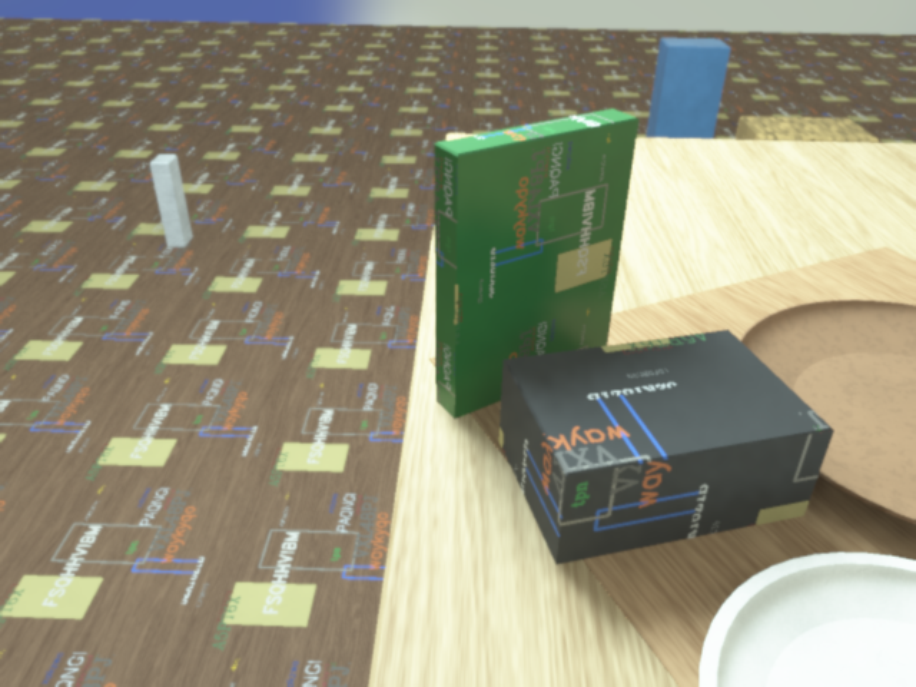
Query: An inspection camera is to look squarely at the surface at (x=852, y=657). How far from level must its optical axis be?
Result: approx. 90°
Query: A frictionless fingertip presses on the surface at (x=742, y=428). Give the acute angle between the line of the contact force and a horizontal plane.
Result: approx. 90°
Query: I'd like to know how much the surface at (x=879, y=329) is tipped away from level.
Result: approx. 22°
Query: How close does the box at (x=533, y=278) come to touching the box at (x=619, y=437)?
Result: approx. 2.3cm
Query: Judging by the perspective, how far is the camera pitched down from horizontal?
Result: approx. 33°
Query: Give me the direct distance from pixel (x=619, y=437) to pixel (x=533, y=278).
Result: approx. 9.1cm
